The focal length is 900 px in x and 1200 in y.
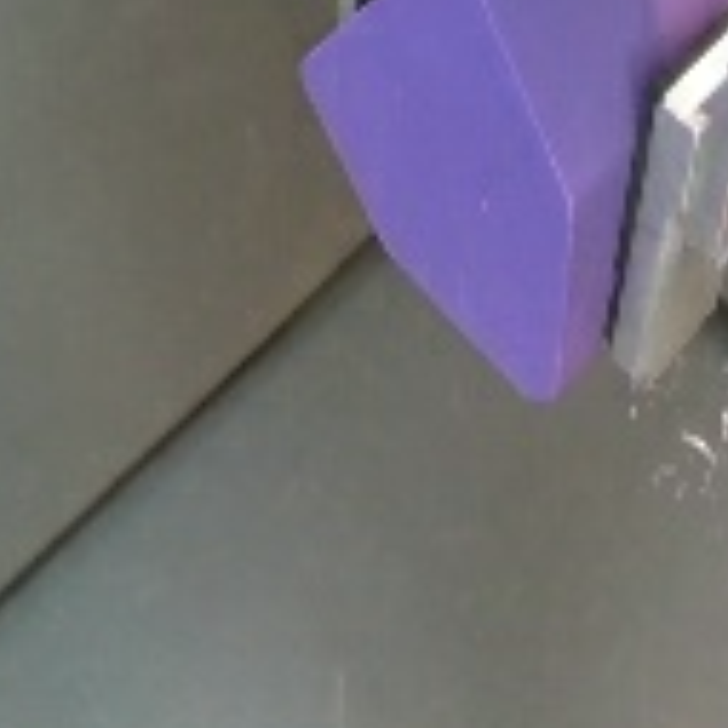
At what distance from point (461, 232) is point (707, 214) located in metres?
0.041

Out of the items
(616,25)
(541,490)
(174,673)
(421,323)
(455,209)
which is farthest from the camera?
(421,323)

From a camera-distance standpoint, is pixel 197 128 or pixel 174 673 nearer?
pixel 174 673

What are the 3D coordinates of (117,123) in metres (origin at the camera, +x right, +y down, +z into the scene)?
(-0.078, -0.058, 0.297)

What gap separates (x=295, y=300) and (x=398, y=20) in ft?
0.678

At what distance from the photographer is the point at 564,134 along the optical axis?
110 mm

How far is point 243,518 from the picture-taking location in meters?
0.306

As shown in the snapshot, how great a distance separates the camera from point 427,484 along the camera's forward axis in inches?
12.12

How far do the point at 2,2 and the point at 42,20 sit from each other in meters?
0.011

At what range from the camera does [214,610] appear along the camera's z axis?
293mm

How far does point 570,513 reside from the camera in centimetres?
30.0

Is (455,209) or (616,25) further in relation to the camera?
(455,209)

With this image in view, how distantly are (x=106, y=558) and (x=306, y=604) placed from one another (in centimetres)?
6.7

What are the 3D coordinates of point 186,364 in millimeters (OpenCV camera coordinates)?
(-60, 0, 315)

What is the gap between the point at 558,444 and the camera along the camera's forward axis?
31.1cm

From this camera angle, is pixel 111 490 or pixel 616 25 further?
pixel 111 490

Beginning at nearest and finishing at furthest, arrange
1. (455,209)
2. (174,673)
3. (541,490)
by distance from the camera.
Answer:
(455,209)
(174,673)
(541,490)

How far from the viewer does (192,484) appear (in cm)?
31.3

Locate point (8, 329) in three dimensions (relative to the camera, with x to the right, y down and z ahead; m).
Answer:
(-0.108, -0.008, 0.287)

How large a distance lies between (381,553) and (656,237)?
0.196 meters

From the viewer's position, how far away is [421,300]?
1.119 feet

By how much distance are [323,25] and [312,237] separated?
5.8cm

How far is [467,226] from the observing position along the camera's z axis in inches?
5.35
